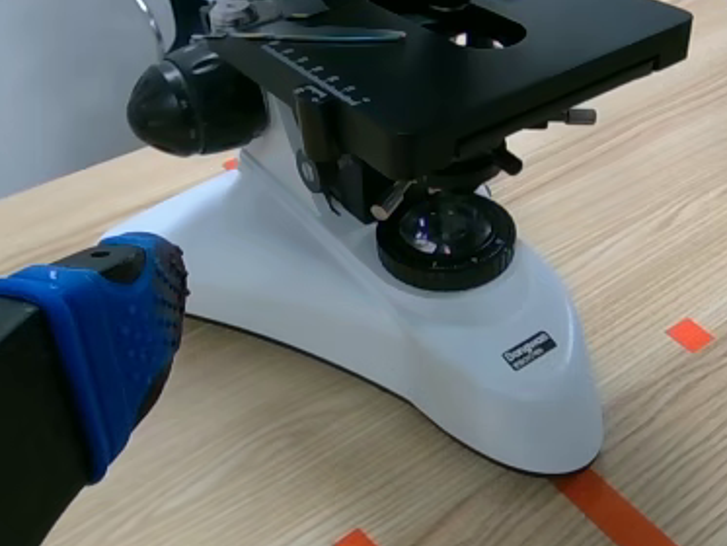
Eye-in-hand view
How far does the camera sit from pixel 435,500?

13.4 inches.

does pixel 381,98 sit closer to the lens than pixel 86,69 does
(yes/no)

Yes.

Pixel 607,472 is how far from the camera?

13.6 inches.

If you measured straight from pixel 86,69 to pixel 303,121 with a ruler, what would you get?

54.2 inches.

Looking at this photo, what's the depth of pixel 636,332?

16.1 inches.

